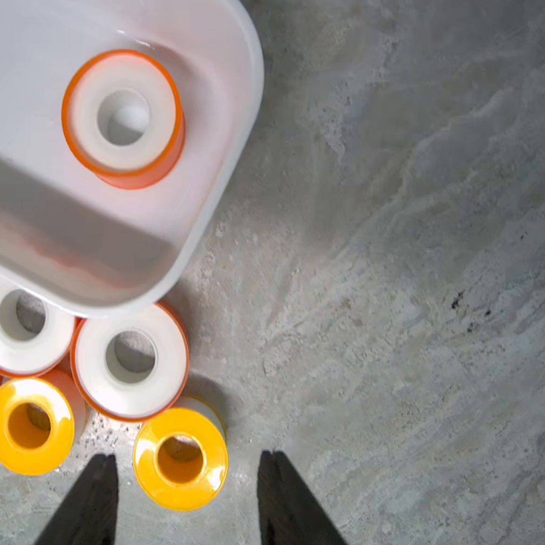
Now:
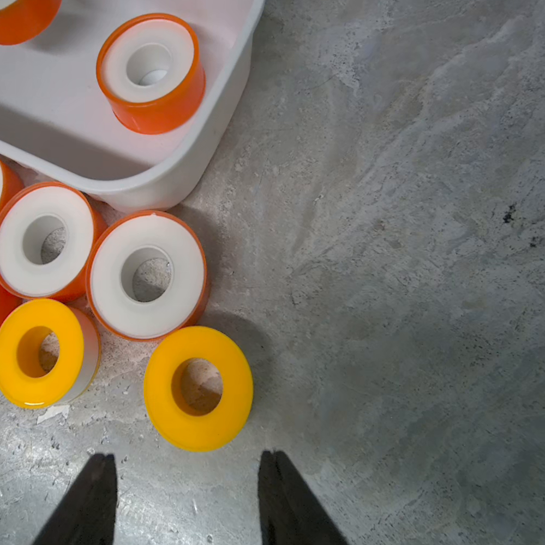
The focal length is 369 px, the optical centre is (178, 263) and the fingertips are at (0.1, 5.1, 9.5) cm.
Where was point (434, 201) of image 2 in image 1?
[397, 283]
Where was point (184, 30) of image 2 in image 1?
[164, 81]
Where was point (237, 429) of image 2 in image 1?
[214, 495]
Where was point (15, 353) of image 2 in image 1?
[5, 428]
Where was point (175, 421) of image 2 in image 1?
[161, 486]
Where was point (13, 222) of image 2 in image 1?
out of view
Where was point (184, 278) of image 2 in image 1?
[167, 365]
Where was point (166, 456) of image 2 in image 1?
[153, 510]
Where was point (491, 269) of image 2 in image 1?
[432, 349]
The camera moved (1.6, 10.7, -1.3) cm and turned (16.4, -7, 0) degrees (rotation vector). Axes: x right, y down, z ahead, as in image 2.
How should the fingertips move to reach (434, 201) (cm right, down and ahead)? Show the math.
Same point in image 1: (397, 283)
Lens distortion: small
Corrected for the turn = (397, 283) rotated by (-16.4, 7, 0) degrees = (480, 401)
Disparity in y = 401 - 201 = 200 px
Pixels from centre = 401 - 263 = 138 px
Depth = (focal length * move down - pixels from centre * move ahead) / disparity = (369 * 10.7 - 138 * (-1.3)) / 200 = (3948.3 - (-179.4)) / 200 = 4127.7 / 200 = 20.6 cm
Right of the camera ≈ 14.3 cm
Down from the camera ≈ -3.2 cm
Offset = (right, down, depth) - fingertips = (14.3, -3.2, 20.6) - (0.1, 5.1, 9.5) = (14.2, -8.3, 11.1) cm
Between the fingers? no
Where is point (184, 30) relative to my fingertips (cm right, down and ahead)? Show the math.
Same point in image 1: (164, 81)
Lens distortion: small
Corrected for the turn = (164, 81) rotated by (-16.4, 7, 0) degrees = (209, 199)
Disparity in y = 199 - 30 = 169 px
Pixels from centre = 199 - 263 = -64 px
Depth = (focal length * move down - pixels from centre * move ahead) / disparity = (369 * 10.7 - (-64) * (-1.3)) / 169 = (3948.3 - 83.2) / 169 = 3865.1 / 169 = 22.9 cm
Right of the camera ≈ 0.3 cm
Down from the camera ≈ -13.5 cm
Offset = (right, down, depth) - fingertips = (0.3, -13.5, 22.9) - (0.1, 5.1, 9.5) = (0.2, -18.6, 13.4) cm
Between the fingers? no
